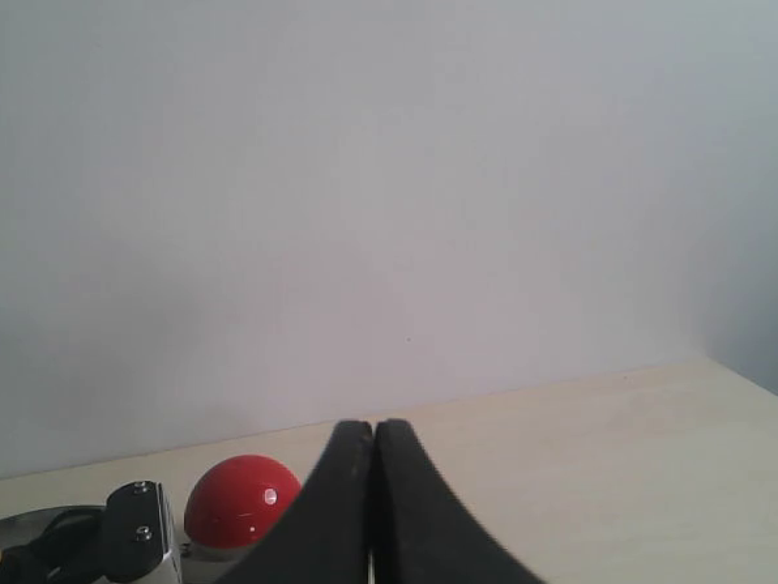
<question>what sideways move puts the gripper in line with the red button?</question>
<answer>Something like 9.1 cm left.</answer>
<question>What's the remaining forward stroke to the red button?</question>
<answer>It's 28.8 cm.</answer>
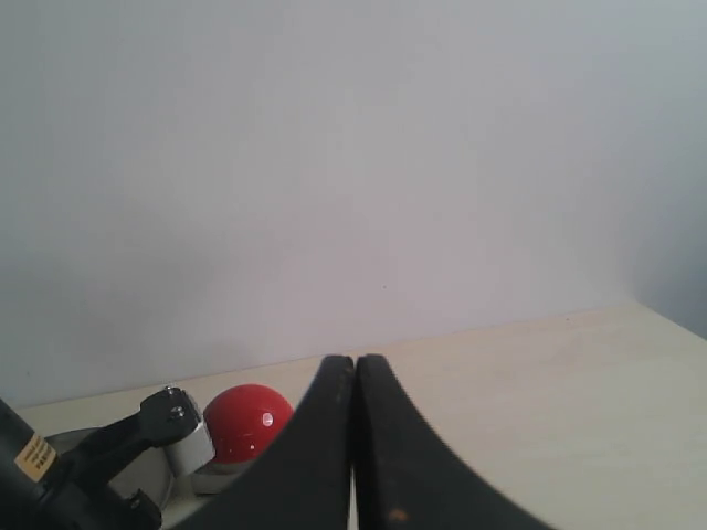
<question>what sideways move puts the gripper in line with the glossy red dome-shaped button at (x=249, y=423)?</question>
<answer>Something like 8.5 cm left.</answer>
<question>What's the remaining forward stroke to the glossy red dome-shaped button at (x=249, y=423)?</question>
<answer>It's 28.9 cm.</answer>
